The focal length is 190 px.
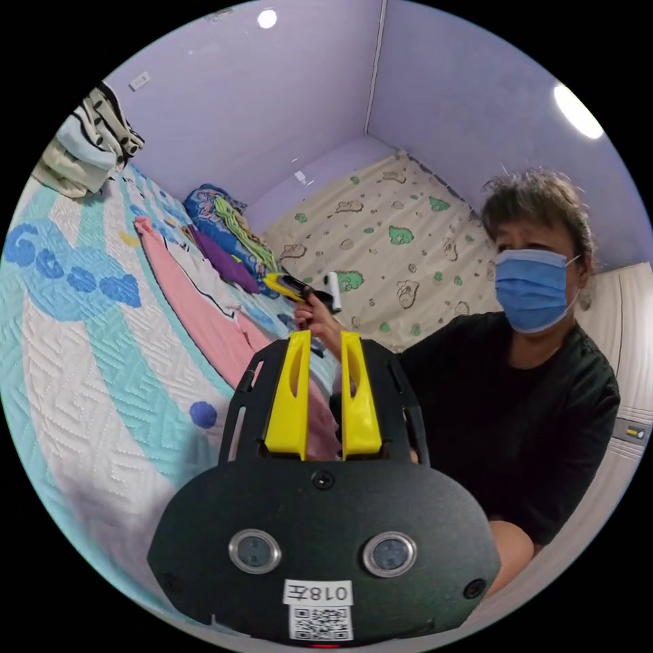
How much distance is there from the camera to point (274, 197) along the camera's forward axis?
1958 mm

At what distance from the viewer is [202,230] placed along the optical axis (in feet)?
4.006

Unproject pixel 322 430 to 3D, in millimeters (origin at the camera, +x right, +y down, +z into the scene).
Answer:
(-16, 248, 448)

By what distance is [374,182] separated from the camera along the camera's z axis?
1.867m

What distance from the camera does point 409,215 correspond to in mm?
1863

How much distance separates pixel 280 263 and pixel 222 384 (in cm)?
179.7

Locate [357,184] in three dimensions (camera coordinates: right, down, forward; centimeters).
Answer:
(33.9, -175.7, 187.0)

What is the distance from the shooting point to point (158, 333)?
0.778 ft

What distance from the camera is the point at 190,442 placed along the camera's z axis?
0.154 metres

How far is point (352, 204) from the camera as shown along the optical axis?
73.41 inches

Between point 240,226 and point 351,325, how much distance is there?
1.383 m

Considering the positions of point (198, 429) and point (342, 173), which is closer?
point (198, 429)

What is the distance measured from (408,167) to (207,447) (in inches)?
123.69

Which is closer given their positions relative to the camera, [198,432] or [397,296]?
[198,432]

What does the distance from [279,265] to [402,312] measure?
4.382 feet

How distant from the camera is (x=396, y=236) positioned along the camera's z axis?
6.094ft

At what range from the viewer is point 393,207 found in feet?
6.104

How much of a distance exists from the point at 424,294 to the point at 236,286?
70.03 inches

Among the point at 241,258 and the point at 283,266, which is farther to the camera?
the point at 283,266

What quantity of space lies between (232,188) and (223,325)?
6.633 ft

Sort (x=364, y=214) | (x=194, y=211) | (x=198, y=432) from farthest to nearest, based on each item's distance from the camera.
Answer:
1. (x=364, y=214)
2. (x=194, y=211)
3. (x=198, y=432)

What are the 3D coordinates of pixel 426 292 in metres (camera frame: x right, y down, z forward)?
(1.047, -0.421, 1.868)

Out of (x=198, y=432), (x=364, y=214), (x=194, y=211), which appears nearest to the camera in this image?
(x=198, y=432)
